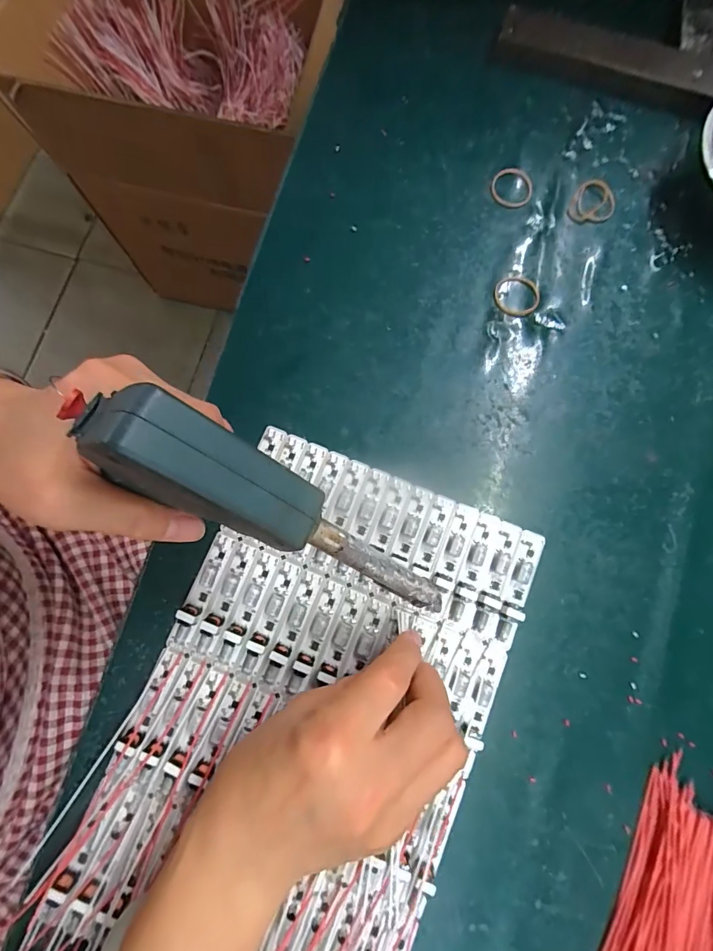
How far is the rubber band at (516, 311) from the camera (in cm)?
30.2
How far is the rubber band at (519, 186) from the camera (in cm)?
31.3
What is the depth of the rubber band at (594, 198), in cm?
31.7
